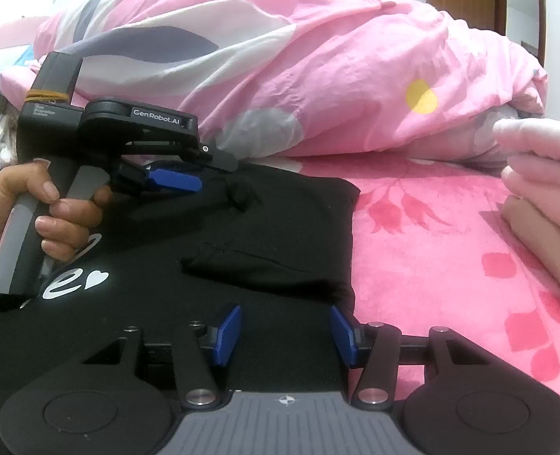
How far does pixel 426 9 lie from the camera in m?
0.36

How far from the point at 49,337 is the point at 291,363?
0.12m

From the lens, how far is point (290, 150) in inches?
13.44

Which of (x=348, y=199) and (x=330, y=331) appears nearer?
(x=330, y=331)

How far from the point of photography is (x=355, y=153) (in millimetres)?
392

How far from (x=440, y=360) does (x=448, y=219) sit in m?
0.23

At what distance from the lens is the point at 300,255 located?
0.17 m

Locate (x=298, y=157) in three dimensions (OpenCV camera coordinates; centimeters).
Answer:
(2.2, -8.8, 36.6)

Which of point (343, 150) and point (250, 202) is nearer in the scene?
point (250, 202)

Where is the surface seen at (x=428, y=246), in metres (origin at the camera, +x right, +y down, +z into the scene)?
(0.116, 0.014, 0.210)

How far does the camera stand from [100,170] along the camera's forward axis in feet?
0.62

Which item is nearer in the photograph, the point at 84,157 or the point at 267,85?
the point at 84,157

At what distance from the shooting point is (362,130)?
0.32m

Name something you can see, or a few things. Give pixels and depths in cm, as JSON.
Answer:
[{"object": "pink bed", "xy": [447, 255], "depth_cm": 19.9}, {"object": "black T-shirt", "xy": [282, 215], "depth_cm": 20.6}, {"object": "heaped pink duvet", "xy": [289, 68], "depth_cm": 28.5}]

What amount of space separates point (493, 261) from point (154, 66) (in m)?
0.40

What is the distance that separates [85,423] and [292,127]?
312 millimetres

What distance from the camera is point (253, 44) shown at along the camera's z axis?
0.27 m

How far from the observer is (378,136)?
12.97 inches
